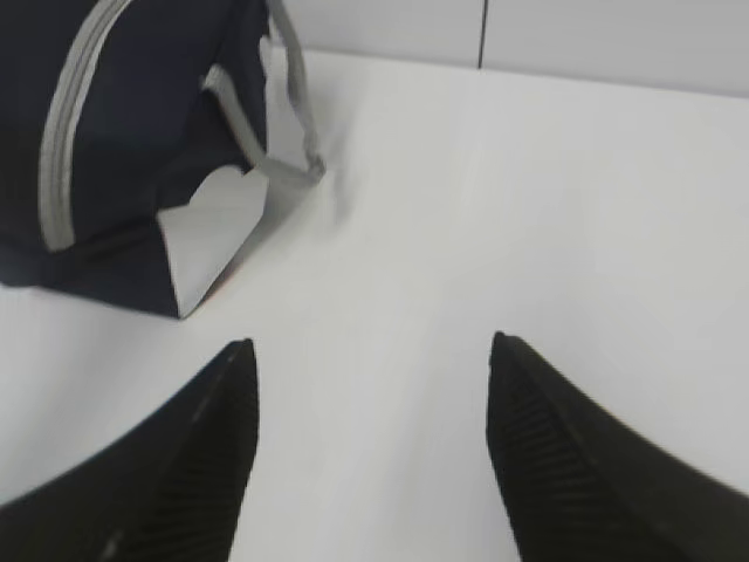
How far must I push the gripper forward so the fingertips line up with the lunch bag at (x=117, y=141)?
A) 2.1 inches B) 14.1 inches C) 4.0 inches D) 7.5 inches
D
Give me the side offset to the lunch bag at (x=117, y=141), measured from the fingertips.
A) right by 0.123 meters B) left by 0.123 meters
B
